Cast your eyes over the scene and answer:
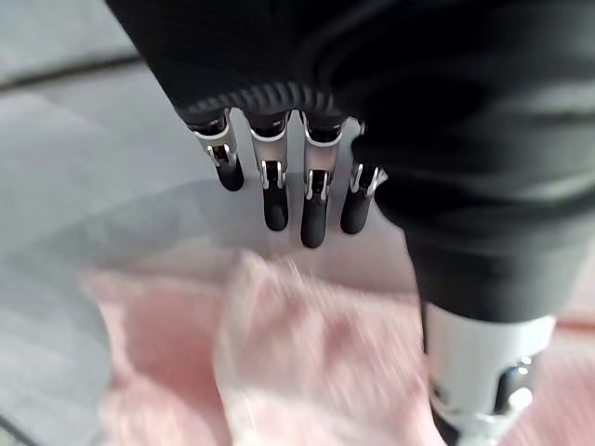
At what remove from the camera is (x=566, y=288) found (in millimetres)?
69

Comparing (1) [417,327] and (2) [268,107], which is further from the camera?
(1) [417,327]

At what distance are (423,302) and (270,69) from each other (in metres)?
0.08

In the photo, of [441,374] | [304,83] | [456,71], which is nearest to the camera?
[456,71]

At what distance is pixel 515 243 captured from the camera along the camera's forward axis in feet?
0.20

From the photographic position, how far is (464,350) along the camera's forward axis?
0.08 meters

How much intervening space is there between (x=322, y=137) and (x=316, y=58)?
0.06 meters

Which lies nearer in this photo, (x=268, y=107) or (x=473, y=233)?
(x=473, y=233)

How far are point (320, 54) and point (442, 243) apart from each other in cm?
4.9

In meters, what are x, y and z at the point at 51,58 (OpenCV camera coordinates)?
(-0.151, -0.108, 0.171)

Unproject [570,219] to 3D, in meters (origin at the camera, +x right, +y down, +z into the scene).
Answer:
(0.053, -0.004, 0.058)

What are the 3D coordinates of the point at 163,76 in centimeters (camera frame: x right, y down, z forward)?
(-4.0, -4.6, 8.1)

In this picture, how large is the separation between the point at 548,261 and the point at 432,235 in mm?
24

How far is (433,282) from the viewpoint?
0.08 meters

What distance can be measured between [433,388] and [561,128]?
0.09 metres

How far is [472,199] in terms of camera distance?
0.198 ft

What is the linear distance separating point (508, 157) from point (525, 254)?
0.02 m

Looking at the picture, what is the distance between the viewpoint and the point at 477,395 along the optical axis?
0.280 feet

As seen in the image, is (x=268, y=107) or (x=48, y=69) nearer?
(x=268, y=107)

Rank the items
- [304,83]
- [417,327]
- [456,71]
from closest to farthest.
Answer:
[456,71] → [304,83] → [417,327]

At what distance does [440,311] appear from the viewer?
8.2cm

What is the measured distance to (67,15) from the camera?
0.513 ft

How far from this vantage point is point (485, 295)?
0.07 meters
